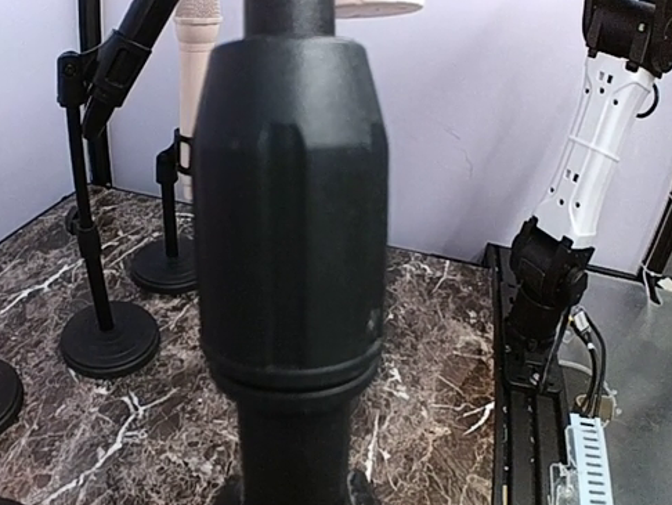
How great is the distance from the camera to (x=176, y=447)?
0.38 meters

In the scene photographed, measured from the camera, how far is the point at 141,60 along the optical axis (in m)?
0.33

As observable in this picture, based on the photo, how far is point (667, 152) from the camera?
0.60m

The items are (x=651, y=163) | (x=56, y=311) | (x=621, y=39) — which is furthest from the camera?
(x=651, y=163)

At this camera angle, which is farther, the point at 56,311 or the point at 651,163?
the point at 651,163

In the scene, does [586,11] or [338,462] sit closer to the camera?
[338,462]

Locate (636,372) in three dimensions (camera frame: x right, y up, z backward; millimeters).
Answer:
(384, -152, -509)

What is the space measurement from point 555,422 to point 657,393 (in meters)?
0.17

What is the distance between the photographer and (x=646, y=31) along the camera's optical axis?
1.101ft

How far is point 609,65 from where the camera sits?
15.04 inches

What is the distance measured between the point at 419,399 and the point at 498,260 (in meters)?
0.33

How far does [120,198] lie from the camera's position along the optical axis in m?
0.75

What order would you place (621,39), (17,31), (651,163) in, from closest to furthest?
1. (621,39)
2. (17,31)
3. (651,163)

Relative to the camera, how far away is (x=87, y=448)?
35.3cm

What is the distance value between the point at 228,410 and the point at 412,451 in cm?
17.5

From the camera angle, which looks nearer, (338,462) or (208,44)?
(338,462)

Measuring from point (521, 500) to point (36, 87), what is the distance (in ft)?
2.79

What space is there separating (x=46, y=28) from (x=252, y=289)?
31.62 inches

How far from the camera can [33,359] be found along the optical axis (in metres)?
0.43

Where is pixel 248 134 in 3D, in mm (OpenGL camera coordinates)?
(-9, 12, -46)

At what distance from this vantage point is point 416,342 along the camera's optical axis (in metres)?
0.54

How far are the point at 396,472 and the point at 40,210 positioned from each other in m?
0.70

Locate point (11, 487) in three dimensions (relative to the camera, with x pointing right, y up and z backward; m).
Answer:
(-0.267, -0.203, -0.299)
